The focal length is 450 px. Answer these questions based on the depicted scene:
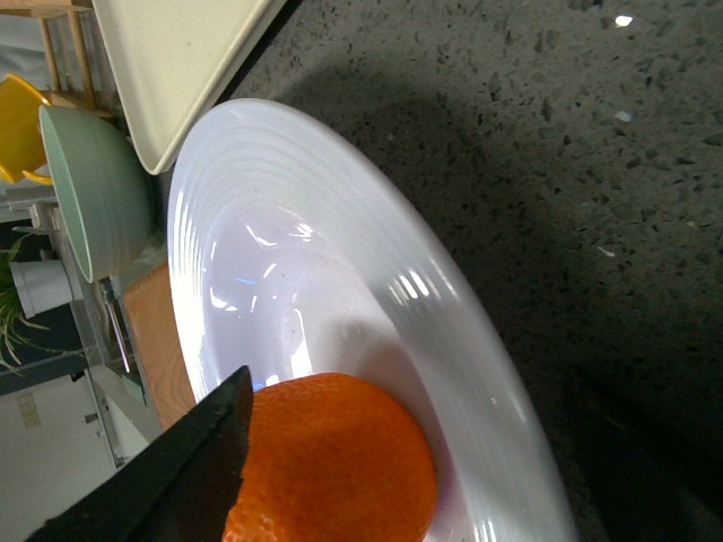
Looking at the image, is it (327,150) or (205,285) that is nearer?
(327,150)

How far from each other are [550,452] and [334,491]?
5.8cm

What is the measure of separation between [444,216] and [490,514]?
69 millimetres

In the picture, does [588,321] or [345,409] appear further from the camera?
[345,409]

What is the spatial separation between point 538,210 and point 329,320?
0.307 ft

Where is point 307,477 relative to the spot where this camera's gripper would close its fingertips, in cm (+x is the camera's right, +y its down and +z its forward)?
(-2.1, 2.6, 0.8)

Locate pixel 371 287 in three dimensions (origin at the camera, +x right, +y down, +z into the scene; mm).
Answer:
(2, 2, 96)

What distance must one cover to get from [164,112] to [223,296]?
0.145m

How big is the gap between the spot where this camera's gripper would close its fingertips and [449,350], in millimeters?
23

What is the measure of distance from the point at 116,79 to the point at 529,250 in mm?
309

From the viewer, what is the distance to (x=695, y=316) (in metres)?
0.077

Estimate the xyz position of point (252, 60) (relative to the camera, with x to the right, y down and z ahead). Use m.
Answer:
(-0.043, -0.086, 0.177)

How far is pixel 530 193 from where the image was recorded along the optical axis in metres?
0.096

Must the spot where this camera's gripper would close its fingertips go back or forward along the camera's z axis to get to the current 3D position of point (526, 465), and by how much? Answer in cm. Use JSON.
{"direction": "back", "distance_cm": 2.7}

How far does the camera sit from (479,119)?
0.102 meters

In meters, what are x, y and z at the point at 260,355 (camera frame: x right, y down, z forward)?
(-0.047, 0.037, 0.209)

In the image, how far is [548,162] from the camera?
0.298 ft

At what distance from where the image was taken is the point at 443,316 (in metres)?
0.079

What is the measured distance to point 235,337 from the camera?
210 millimetres

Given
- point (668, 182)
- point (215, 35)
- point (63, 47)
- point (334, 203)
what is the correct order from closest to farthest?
point (668, 182)
point (334, 203)
point (215, 35)
point (63, 47)

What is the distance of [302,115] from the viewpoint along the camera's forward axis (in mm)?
98

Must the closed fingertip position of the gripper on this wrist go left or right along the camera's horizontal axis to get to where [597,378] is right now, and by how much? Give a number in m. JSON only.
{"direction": "right", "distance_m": 0.042}

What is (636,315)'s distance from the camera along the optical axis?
8.5cm

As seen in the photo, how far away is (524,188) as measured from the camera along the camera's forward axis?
9.7 cm

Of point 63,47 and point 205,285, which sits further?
point 63,47

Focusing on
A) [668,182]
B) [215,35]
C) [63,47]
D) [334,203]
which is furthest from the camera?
[63,47]
